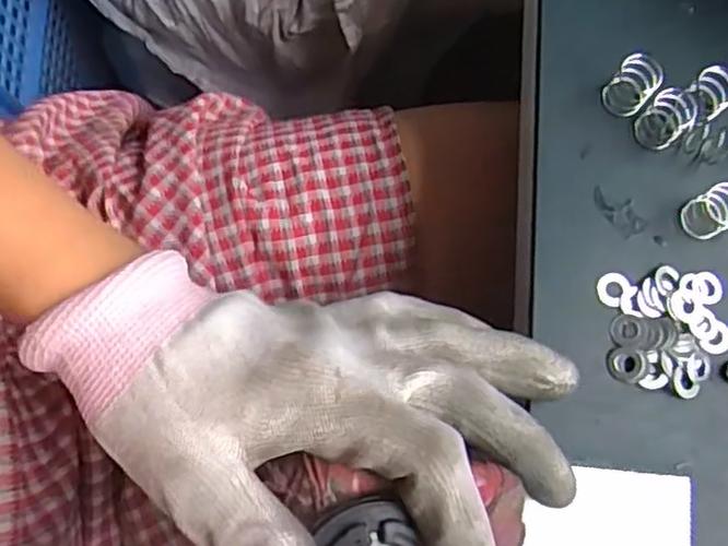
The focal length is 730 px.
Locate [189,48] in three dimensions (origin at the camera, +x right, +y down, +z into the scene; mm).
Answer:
(-126, -163, 529)

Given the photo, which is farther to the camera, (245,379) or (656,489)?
(656,489)

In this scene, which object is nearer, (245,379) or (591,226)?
(245,379)

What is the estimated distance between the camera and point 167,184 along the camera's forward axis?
1.136ft

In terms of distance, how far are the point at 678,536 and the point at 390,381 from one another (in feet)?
0.37

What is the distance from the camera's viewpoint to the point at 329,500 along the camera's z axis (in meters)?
0.21

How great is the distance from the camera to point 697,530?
0.24 meters

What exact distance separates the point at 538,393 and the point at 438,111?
173 millimetres

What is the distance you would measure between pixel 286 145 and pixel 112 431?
0.604 feet

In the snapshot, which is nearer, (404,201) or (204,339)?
(204,339)

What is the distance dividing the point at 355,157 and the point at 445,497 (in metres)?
0.19

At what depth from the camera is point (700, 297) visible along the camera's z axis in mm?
259

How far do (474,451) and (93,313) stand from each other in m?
0.12

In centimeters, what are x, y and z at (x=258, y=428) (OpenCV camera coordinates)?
(-3.0, 4.4, 20.7)

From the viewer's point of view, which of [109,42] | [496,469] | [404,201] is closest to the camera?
[496,469]

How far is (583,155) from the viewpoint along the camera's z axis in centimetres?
27.4

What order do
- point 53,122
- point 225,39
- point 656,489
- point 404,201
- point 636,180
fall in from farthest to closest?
point 225,39 → point 53,122 → point 404,201 → point 636,180 → point 656,489

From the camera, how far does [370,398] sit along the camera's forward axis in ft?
0.68

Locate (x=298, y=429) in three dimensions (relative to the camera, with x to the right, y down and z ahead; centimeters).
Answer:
(-1.8, 4.4, 20.5)

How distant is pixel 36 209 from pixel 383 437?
0.14 meters

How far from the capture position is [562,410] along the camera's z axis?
0.25 metres

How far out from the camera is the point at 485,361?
23.9 cm

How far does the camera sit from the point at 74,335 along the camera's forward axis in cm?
21.6
